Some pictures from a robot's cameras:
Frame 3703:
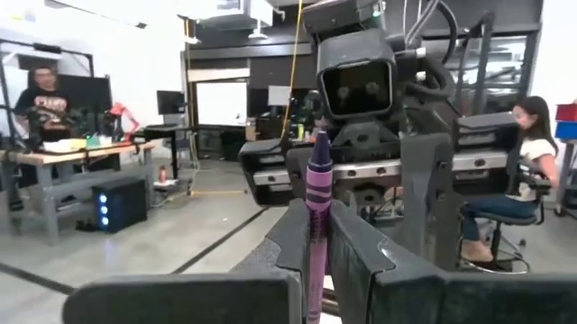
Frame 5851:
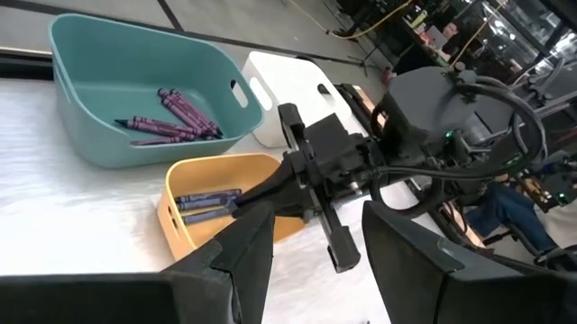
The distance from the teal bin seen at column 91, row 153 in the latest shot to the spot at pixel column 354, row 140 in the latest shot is 24 cm.
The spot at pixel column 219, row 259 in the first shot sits 248 cm from the camera.
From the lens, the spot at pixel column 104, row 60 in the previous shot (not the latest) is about 360 cm away.
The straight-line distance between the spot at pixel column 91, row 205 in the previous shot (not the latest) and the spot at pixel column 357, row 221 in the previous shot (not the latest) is 344 cm.
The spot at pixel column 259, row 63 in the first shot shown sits 501 cm from the camera.
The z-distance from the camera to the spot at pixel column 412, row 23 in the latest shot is 414 cm.
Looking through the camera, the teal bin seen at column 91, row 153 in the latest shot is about 27 cm away.
